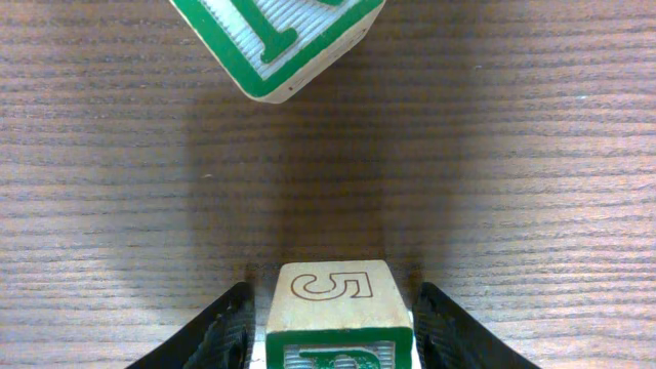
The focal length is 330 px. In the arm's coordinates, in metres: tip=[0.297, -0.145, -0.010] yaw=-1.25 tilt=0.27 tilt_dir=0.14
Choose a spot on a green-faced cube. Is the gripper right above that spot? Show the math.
Green-faced cube: pixel (338, 326)
Where the gripper would land: (326, 298)
Error right in the picture ≈ 0.001 m
Error up in the picture ≈ 0.010 m (measured in the arm's xy plane; from this camera angle, the point appears below the landing spot)
Picture right, in the arm's axes = (cos(yaw), sin(yaw)) = (cos(-1.25), sin(-1.25)) = (0.315, -0.949)
Picture up, in the arm's axes = (-sin(yaw), cos(yaw)) = (0.949, 0.315)
Move = error right * picture right + error up * picture up = 0.001 * (0.315, -0.949) + 0.010 * (0.949, 0.315) = (0.010, 0.002) m
Goal = tip + move = (0.297, -0.145) + (0.010, 0.002) = (0.307, -0.143) m
Distance to move = sqrt(0.010^2 + 0.002^2) = 0.010 m
Lined up (within 0.02 m)? 0.010 < 0.02, so yes
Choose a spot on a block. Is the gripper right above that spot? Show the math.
Block: pixel (274, 40)
Where the gripper would land: (326, 298)
Error right in the picture ≈ -0.010 m
Error up in the picture ≈ 0.064 m
Picture right, in the arm's axes = (cos(yaw), sin(yaw)) = (cos(-1.25), sin(-1.25)) = (0.315, -0.949)
Picture up, in the arm's axes = (-sin(yaw), cos(yaw)) = (0.949, 0.315)
Move = error right * picture right + error up * picture up = -0.010 * (0.315, -0.949) + 0.064 * (0.949, 0.315) = (0.058, 0.030) m
Goal = tip + move = (0.297, -0.145) + (0.058, 0.030) = (0.355, -0.115) m
Distance to move = sqrt(0.058^2 + 0.030^2) = 0.065 m
Lined up (within 0.02 m)? 0.065 >= 0.02, so no
